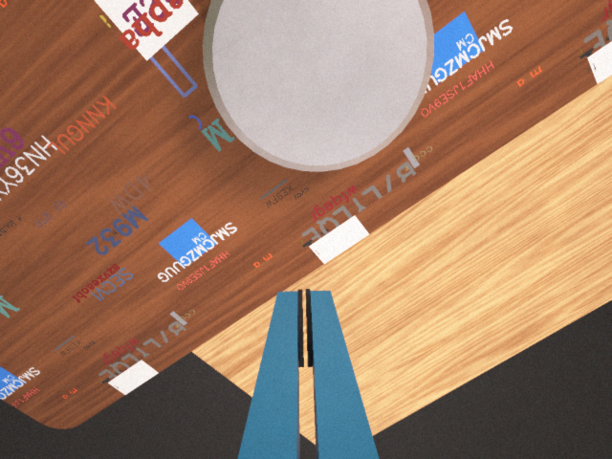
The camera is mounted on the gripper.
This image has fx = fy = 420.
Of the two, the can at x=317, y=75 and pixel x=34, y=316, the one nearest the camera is the can at x=317, y=75.
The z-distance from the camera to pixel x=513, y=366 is 154.7 cm.
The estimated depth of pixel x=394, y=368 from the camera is 27.2 cm.
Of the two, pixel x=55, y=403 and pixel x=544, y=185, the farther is pixel x=55, y=403.
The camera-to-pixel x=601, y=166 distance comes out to 21.5 cm.
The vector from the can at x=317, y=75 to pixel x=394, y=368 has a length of 19.6 cm.
